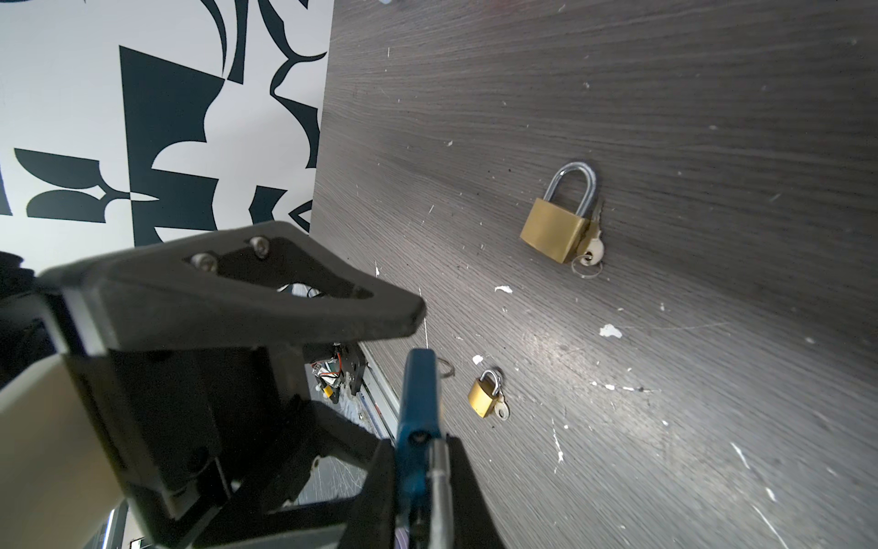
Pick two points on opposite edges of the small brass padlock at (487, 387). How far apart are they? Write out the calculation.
Actual size ~ 3.4 cm
Edges: (475, 411), (497, 371)
Size in the image = sqrt((497 - 475)**2 + (411 - 371)**2) = 46 px
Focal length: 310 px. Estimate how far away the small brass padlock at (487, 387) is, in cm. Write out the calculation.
Distance from the camera = focal length * actual size / size in the image = 310 * 3.4 / 46 = 22.9 cm
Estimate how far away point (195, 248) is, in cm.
9.6
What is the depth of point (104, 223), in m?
0.535
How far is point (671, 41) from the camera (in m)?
0.145
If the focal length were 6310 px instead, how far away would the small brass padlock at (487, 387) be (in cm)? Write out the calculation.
Distance from the camera = focal length * actual size / size in the image = 6310 * 3.4 / 46 = 466.4 cm
